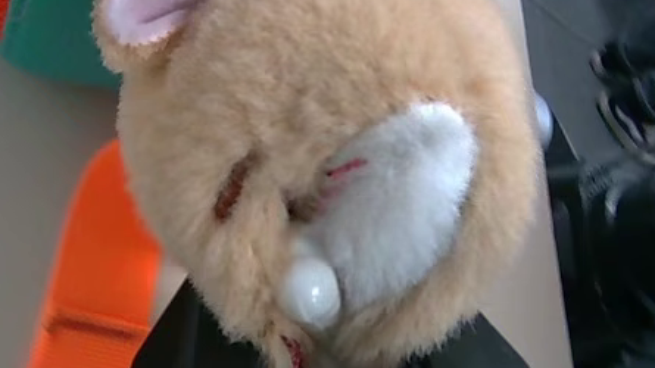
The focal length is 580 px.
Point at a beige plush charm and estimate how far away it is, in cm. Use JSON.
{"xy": [326, 114], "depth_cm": 6.2}
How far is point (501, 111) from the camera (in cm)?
6.2
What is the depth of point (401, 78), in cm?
6.1
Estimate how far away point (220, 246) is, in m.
0.064
